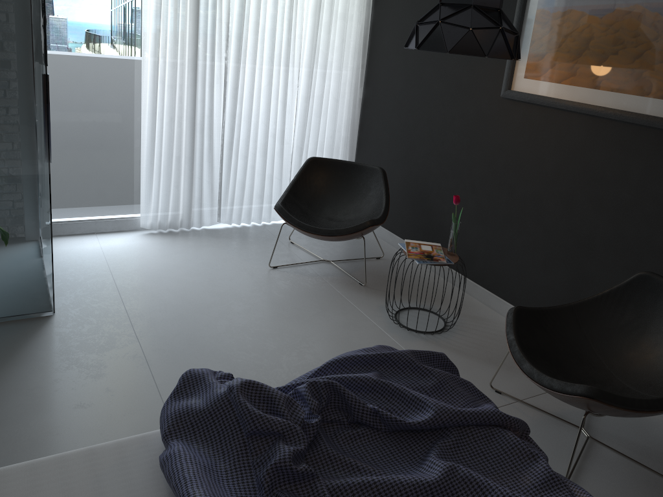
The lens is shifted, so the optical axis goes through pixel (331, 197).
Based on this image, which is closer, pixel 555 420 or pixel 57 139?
pixel 555 420

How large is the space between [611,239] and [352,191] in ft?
6.22

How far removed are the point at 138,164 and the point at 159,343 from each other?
5.95 ft

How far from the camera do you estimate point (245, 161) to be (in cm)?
456

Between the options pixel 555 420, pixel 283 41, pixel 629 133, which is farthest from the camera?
pixel 283 41

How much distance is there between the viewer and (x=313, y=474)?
1397 mm

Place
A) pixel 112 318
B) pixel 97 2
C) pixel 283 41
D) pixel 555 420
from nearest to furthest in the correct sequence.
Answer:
pixel 555 420, pixel 112 318, pixel 97 2, pixel 283 41

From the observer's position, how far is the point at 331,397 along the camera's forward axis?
1.64 metres

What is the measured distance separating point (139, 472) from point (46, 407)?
1096mm

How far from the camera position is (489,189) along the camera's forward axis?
3.68 m

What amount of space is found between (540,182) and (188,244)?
2493 millimetres

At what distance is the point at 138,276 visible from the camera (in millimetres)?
3630

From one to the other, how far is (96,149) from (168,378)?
213 cm

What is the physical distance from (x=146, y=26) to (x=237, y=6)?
69 cm

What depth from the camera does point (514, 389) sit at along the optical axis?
2.84 meters

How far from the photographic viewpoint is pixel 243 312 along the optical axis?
332 cm

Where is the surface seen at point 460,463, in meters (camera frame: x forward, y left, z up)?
(1.51, -0.34, -0.70)

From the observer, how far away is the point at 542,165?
330 cm

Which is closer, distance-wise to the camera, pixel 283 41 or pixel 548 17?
pixel 548 17

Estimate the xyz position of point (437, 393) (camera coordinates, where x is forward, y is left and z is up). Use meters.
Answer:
(1.73, -0.32, -0.59)

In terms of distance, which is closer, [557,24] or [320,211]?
[557,24]

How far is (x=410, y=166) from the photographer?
439 centimetres

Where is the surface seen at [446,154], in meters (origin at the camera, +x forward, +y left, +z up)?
(4.03, -0.81, 0.30)
